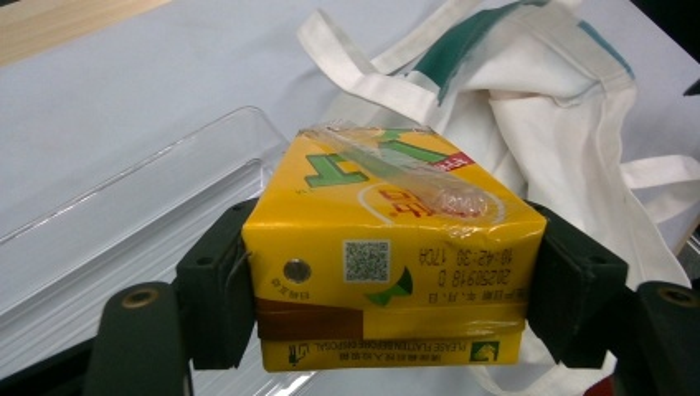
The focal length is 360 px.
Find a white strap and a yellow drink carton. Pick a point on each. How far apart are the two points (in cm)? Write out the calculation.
White strap: at (672, 170), depth ≈ 28.3 cm
Yellow drink carton: at (392, 276), depth ≈ 7.1 cm
Gap across the image ≈ 25.2 cm
Depth gap = 28.3 − 7.1 = 21.2 cm
Distance = √(gap across the image² + depth gap²) = √(25.2² + 21.2²) = 32.9 cm
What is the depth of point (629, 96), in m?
0.335
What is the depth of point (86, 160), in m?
0.277
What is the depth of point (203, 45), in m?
0.329
